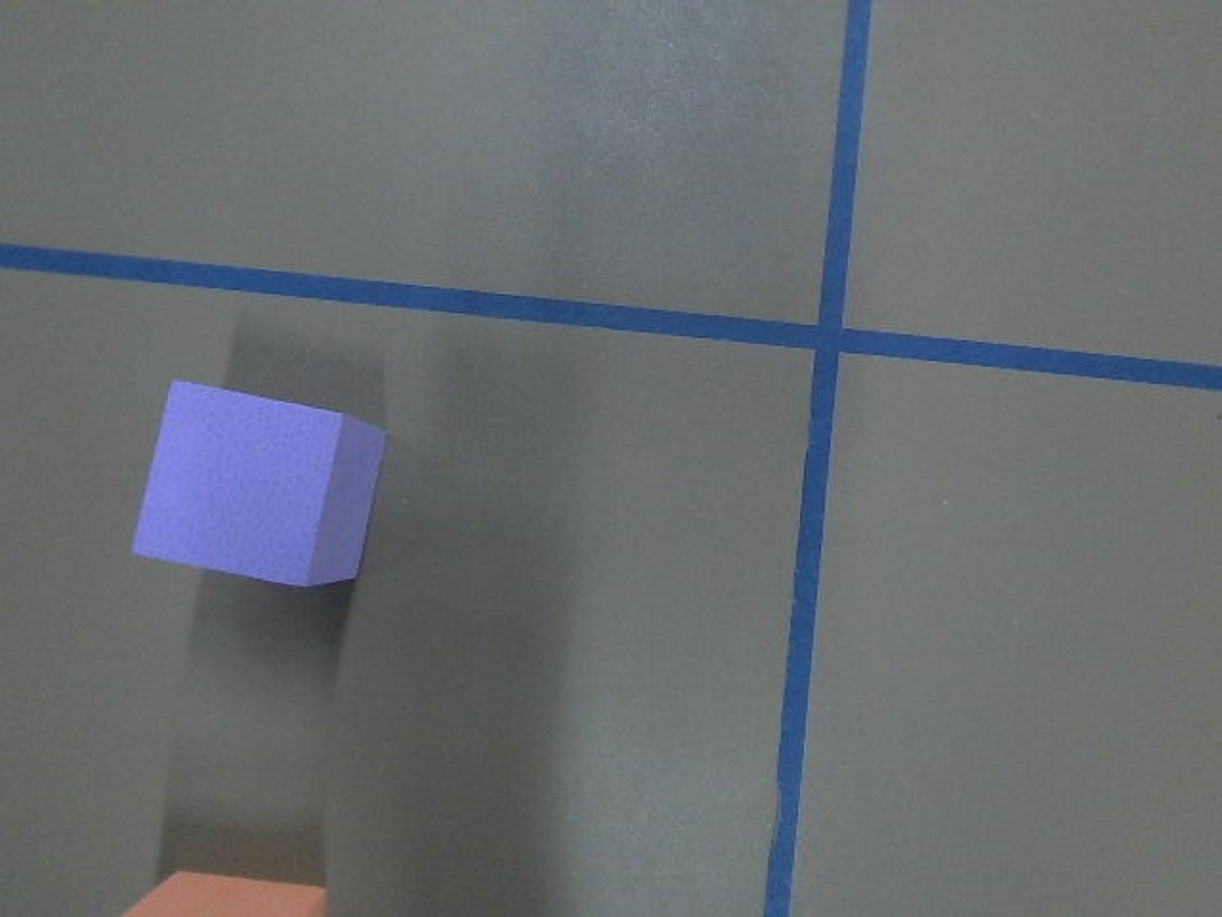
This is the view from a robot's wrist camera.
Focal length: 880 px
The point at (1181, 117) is 0 millimeters above the table.
